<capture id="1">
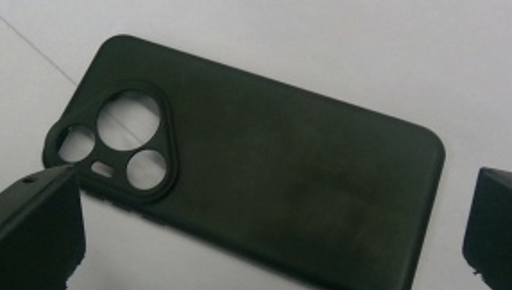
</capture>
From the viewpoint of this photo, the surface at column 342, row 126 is 169mm away.
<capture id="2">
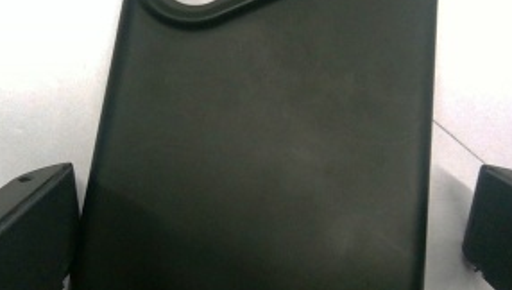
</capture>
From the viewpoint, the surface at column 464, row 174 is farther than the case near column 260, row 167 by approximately 21mm.
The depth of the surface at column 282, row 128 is 82mm.
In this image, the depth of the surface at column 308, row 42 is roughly 86mm.
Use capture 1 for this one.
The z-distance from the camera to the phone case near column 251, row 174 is 163mm.
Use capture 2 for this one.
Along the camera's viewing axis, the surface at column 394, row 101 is 84mm out.
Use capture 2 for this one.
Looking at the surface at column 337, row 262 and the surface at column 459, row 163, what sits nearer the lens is the surface at column 337, row 262.
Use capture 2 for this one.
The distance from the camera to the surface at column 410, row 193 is 81mm.
